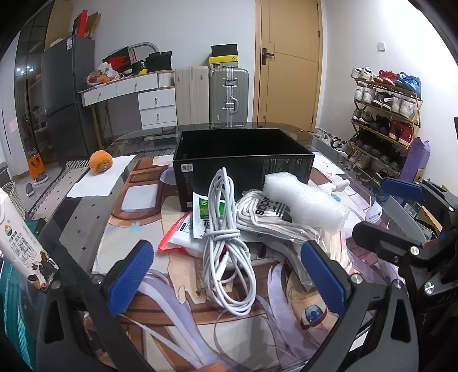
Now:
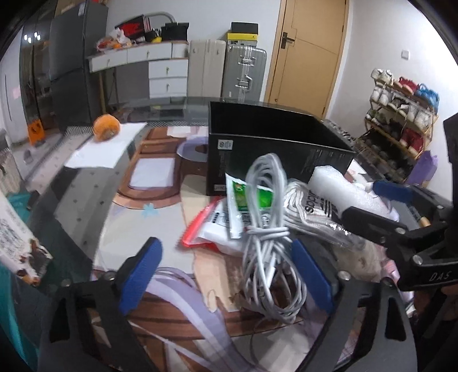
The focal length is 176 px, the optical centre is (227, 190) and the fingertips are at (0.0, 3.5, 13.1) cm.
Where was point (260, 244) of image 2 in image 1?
[213, 244]
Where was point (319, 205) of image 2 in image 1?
[272, 208]
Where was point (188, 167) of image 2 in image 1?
[168, 190]
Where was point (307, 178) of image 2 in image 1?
[262, 186]
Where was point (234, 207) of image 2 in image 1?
[197, 216]
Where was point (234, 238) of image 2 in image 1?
[195, 241]
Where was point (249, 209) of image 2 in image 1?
[209, 217]
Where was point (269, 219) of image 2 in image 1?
[222, 224]
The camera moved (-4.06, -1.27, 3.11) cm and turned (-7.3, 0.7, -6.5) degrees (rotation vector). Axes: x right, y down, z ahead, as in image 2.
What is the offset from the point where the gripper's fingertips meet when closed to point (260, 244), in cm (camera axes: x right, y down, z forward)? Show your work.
Same point in image 1: (213, 244)
Lens distortion: small
Corrected for the turn = (213, 244) rotated by (7.3, -0.7, 6.5) degrees = (207, 218)
Disparity in x = 207 − 260 = -53 px
Pixels from centre = 207 − 227 = -20 px
Depth = (focal length × move right − pixels from centre × move ahead) ÷ disparity = (176 × (-4.06) − (-20) × 3.11) ÷ (-53) = (-714.56 − (-62.2)) ÷ (-53) = -652.36 ÷ (-53) = 12.3 cm
Right of the camera ≈ 2.4 cm
Down from the camera ≈ 4.0 cm
Offset = (right, down, depth) − fingertips = (2.4, 4.0, 12.3) − (0.0, 3.5, 13.1) = (2.4, 0.5, -0.8) cm
Would closing now pinch that exact spot? maybe
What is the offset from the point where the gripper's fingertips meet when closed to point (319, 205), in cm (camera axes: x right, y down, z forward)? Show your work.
Same point in image 1: (272, 208)
Lens distortion: too large to triangulate
Estimated depth ≈ 14.1 cm
Right of the camera ≈ 8.2 cm
Down from the camera ≈ 1.4 cm
Offset = (right, down, depth) − fingertips = (8.2, 1.4, 14.1) − (0.0, 3.5, 13.1) = (8.2, -2.1, 1.0) cm
Would closing now pinch that exact spot? no
